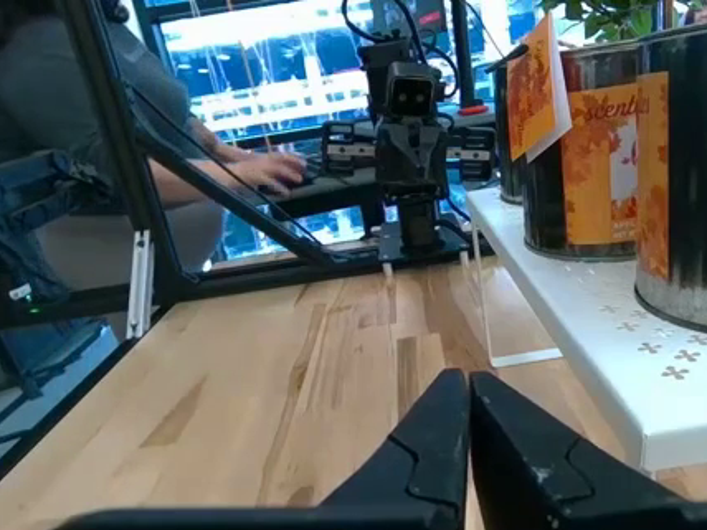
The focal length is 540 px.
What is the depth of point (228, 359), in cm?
57.1
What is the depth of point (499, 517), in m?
0.080
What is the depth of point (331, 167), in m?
0.564
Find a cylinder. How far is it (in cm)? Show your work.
Location: (580, 195)
Opposite edges: (579, 258), (582, 48)
Apparent size = √((582 - 579)² + (258 - 48)²) = 210 px
True size ≈ 8.9 cm
Distance = focal length × true size / apparent size = 540 × 8.9 / 210 = 22.9 cm
